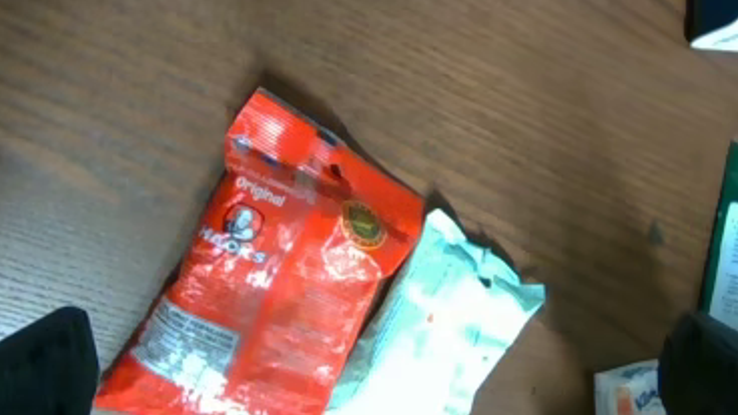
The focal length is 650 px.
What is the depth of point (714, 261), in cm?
42.0
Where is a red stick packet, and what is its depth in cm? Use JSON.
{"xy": [229, 371], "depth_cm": 29.7}
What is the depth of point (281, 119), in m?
0.314
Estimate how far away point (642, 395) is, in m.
0.375
